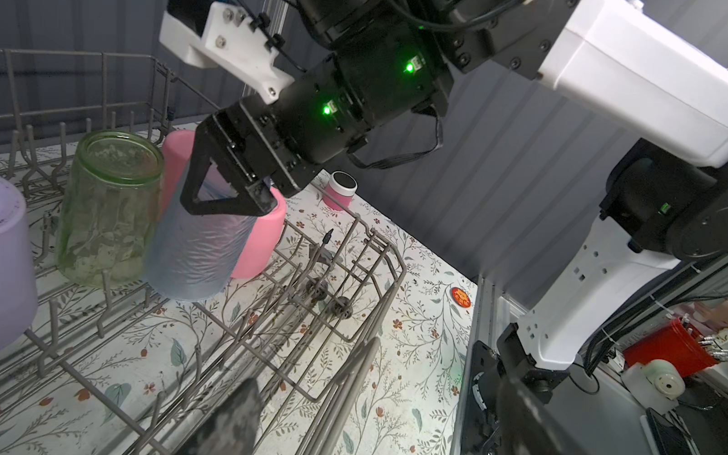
[INFO] distance from camera to the spot at pixel (147, 272): 0.299 m
[INFO] estimated depth of the spot at pixel (282, 77): 0.226 m
[INFO] farther from lens, the spot at pixel (212, 267) or the spot at pixel (437, 243): The spot at pixel (437, 243)
[INFO] Distance (the spot at pixel (212, 267), the spot at pixel (282, 77)): 0.169 m
[INFO] measured depth of the spot at pixel (270, 71): 0.223 m
[INFO] the spot at pixel (515, 142) range from camera: 0.606 m
